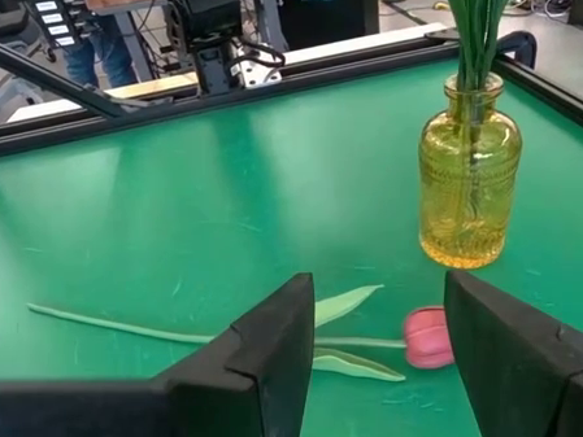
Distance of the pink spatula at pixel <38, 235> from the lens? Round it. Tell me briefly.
I don't see a pink spatula.
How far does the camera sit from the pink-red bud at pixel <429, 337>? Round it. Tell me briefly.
Looks like 23cm.
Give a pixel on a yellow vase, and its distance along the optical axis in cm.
<470, 186>, 22cm
